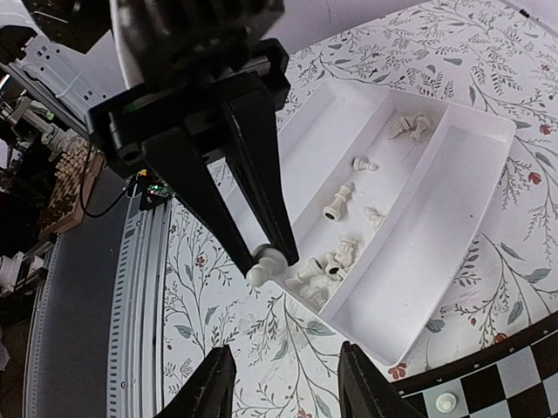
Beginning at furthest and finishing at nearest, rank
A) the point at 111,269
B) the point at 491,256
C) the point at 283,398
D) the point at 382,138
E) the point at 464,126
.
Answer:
the point at 111,269, the point at 382,138, the point at 464,126, the point at 283,398, the point at 491,256

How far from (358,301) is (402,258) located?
58 millimetres

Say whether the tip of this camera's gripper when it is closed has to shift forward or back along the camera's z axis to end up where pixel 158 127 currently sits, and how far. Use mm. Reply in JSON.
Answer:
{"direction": "forward", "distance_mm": 18}

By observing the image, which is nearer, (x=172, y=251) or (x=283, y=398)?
(x=283, y=398)

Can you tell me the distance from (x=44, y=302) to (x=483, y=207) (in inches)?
34.93

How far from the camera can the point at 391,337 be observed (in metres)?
0.23

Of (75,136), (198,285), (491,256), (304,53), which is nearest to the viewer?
(491,256)

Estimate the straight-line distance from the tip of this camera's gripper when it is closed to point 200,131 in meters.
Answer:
0.10

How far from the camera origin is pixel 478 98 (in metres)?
0.30

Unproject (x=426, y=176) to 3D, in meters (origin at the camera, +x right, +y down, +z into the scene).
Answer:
(0.155, -0.033, 0.288)

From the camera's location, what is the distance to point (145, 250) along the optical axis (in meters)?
0.45

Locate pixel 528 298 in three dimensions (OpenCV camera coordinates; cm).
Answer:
(21.3, 7.8, 18.5)

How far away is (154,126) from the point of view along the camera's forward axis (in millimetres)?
111

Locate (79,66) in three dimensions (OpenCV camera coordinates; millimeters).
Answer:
(-478, -335, 542)

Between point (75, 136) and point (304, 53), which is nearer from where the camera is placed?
point (304, 53)

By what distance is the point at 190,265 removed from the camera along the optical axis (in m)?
0.39

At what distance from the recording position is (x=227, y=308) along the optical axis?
1.066ft

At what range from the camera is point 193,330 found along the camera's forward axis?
330 mm

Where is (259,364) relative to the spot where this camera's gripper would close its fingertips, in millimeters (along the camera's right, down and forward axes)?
(-23, 108, 180)

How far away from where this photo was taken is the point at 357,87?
37.7cm

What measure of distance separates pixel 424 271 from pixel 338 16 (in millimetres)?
553

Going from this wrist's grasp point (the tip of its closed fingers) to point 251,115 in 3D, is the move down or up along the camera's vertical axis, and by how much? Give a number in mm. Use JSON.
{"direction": "up", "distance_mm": 91}

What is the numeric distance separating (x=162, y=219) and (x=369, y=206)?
13.00 inches

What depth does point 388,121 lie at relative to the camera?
34.7 cm

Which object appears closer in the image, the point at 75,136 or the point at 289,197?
the point at 289,197

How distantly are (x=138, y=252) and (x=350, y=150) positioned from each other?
0.37 meters

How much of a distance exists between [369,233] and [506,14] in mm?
489
